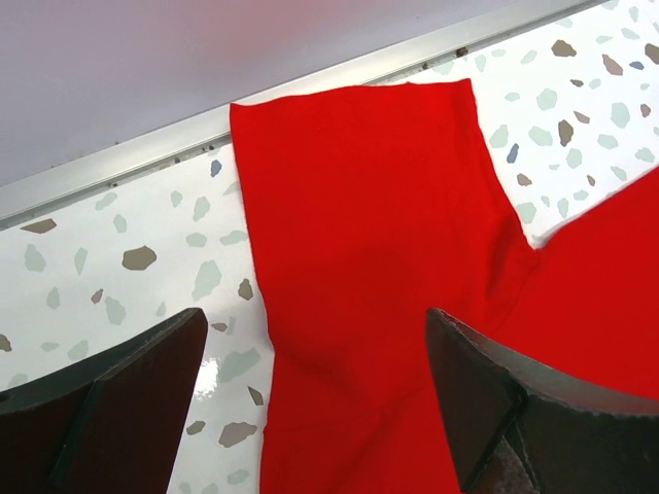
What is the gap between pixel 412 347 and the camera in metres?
0.241

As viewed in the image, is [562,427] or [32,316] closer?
[562,427]

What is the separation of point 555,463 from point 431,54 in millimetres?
289

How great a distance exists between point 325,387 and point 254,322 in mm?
56

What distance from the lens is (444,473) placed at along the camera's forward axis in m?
0.229

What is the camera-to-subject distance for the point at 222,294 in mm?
235

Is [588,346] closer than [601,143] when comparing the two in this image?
Yes

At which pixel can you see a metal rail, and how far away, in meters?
(310, 86), 0.274 meters

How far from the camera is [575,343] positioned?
25.4 cm

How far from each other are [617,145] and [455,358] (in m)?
0.267

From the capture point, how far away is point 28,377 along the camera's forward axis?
0.214 m

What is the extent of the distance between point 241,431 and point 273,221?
0.122m

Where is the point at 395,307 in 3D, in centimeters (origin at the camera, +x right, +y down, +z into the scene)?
(3.6, 3.5, 24.5)

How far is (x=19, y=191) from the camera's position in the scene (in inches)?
9.43

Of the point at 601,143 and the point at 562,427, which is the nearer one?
the point at 562,427

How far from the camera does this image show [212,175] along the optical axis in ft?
0.815

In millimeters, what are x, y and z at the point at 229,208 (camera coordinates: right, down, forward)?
(-65, -26, 245)

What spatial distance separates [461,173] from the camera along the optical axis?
0.876 feet
